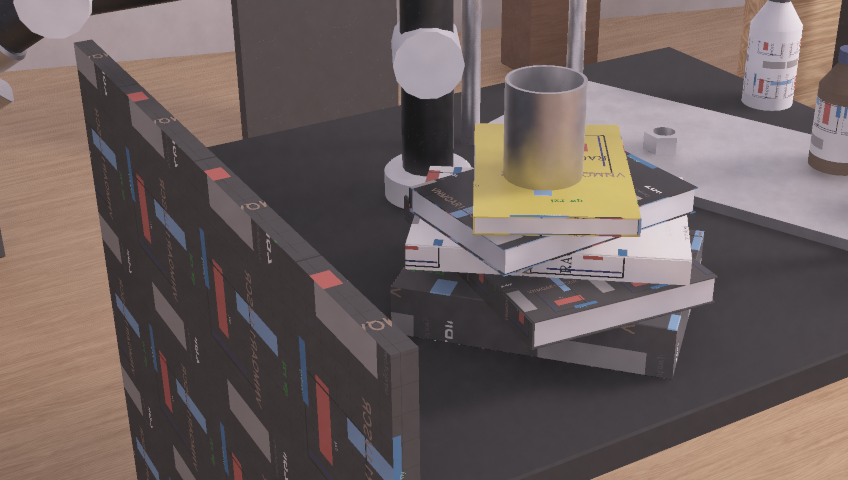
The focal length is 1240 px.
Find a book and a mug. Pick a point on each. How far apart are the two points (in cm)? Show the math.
Book: at (560, 209), depth ≈ 97.8 cm
Mug: at (544, 127), depth ≈ 98.3 cm
Offset in the image plane ≈ 6.6 cm
Depth offset = 98.3 - 97.8 = 0.5 cm
Total distance = sqrt(offset in the image plane^2 + depth offset^2) = sqrt(6.6^2 + 0.5^2) = 6.6 cm
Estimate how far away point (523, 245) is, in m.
0.96
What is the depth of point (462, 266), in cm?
101.6
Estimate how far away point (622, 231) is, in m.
0.97
